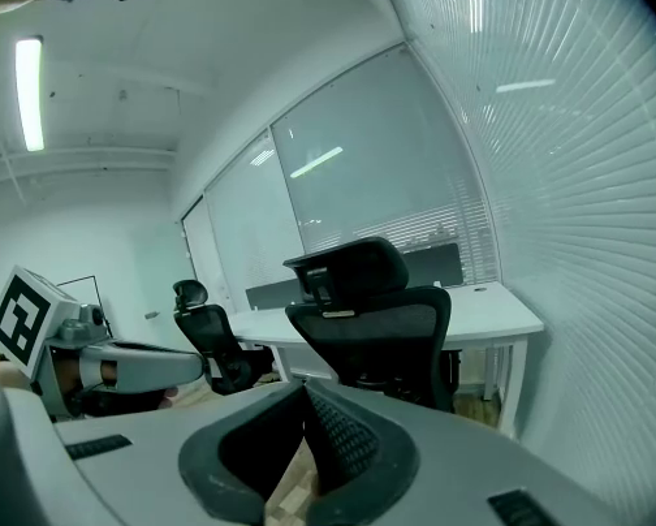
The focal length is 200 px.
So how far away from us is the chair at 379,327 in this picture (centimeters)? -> 53
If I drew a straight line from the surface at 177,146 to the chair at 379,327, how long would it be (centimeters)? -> 382
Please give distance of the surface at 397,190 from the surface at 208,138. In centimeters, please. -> 237
